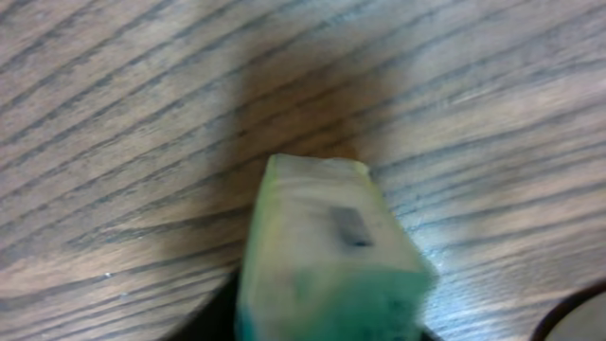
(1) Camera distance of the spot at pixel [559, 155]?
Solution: 3.3 inches
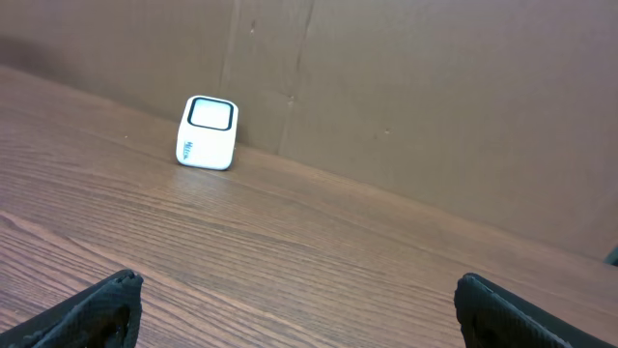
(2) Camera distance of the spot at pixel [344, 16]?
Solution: 21.1 inches
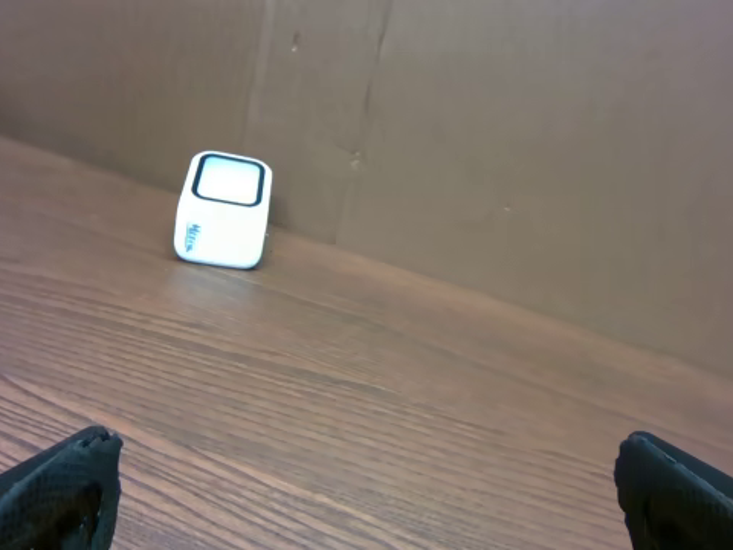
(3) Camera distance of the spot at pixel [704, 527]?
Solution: 2.7 inches
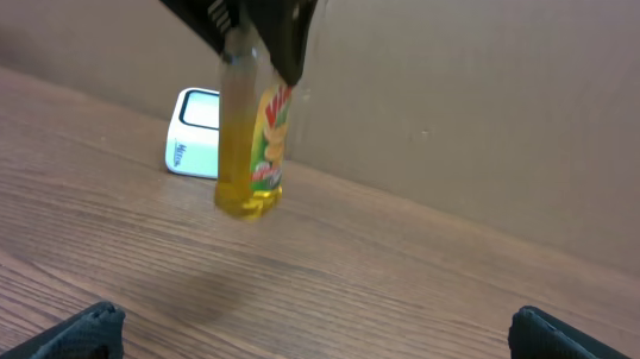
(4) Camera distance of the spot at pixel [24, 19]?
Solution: 27.4 inches
